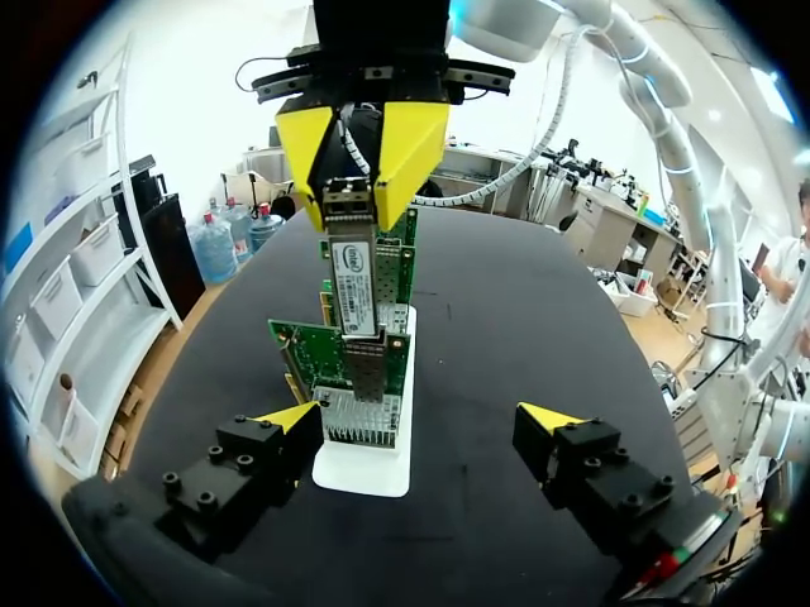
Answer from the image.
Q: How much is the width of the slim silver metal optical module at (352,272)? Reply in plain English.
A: The width of the slim silver metal optical module at (352,272) is 0.015 m.
